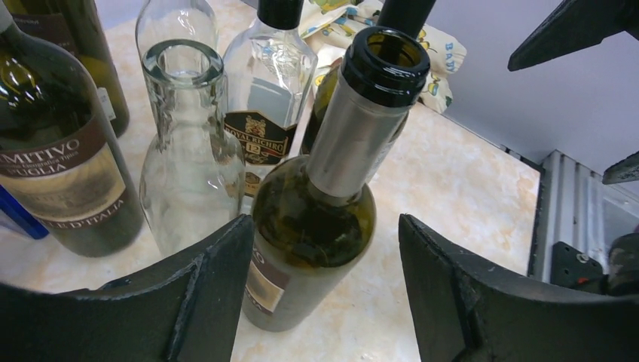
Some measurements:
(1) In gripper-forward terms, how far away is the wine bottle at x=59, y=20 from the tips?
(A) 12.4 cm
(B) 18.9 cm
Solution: (B) 18.9 cm
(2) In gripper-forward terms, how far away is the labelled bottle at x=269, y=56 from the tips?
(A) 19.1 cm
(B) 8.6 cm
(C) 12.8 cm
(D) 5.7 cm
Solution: (C) 12.8 cm
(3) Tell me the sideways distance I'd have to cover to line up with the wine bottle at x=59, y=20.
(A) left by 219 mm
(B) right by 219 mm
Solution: (A) left by 219 mm
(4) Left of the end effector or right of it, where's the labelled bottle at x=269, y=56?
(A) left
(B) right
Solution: (A) left
